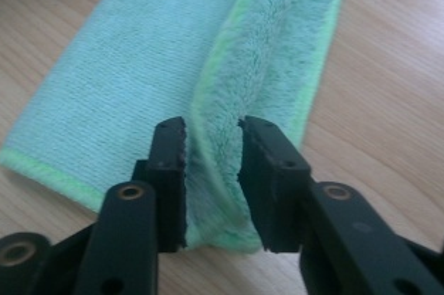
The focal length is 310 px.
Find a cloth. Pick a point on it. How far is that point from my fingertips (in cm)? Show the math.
Where the fingertips would meet: at (211, 142), depth ≈ 11.2 cm
Cloth: at (158, 61), depth ≈ 15.9 cm
Ahead = object depth − fingertip depth = 15.9 − 11.2 = 4.7 cm
Right of the fingertips ≈ -2.3 cm
Down from the fingertips ≈ -3.9 cm
Distance = √(ahead² + right² + down²) = √(4.7² + (-2.3)² + (-3.9)²) = 6.5 cm
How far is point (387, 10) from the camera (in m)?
0.18
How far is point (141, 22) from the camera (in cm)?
17.0
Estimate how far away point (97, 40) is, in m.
0.16
